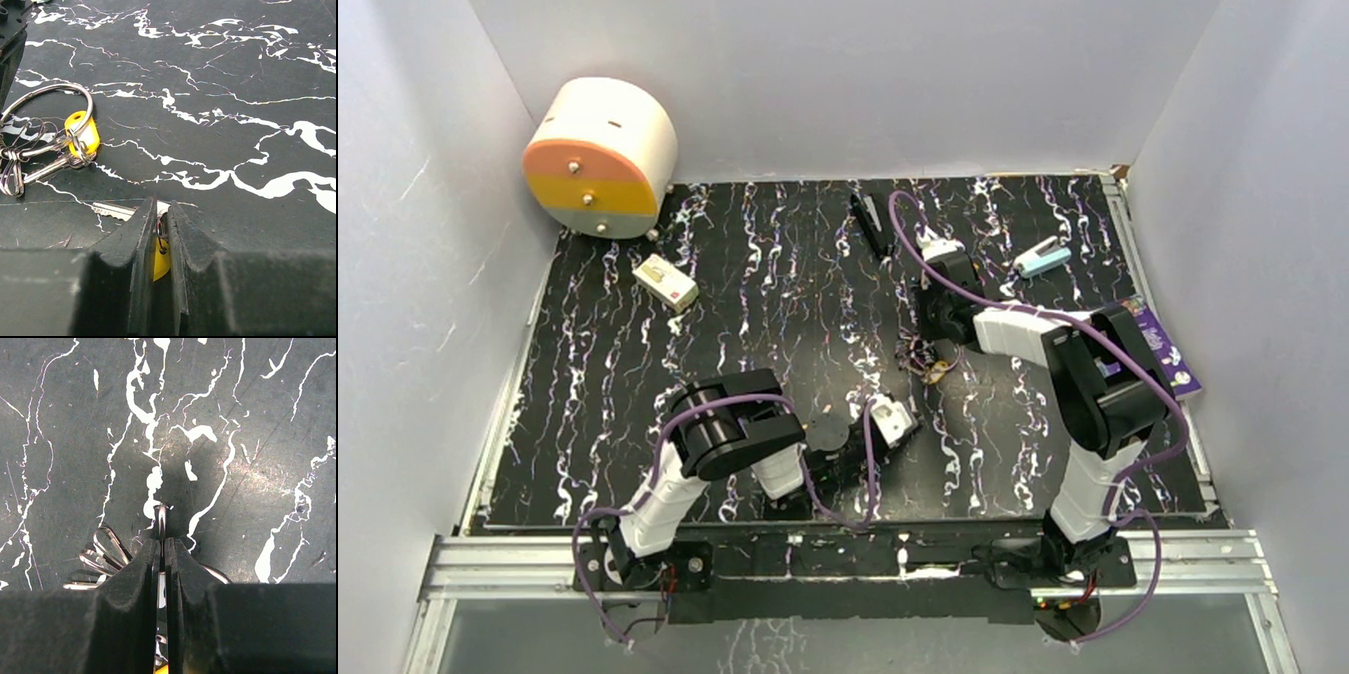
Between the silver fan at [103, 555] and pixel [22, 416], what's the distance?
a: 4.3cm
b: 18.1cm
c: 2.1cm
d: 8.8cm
d
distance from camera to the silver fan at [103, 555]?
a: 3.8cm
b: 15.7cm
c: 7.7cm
b
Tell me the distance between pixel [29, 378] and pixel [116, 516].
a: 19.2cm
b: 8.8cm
b
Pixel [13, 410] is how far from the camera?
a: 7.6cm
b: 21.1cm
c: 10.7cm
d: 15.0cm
d
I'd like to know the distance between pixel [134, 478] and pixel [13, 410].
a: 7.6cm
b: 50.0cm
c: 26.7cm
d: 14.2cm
a
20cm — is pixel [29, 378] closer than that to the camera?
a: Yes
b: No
a
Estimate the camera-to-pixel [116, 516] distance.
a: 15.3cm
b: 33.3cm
a
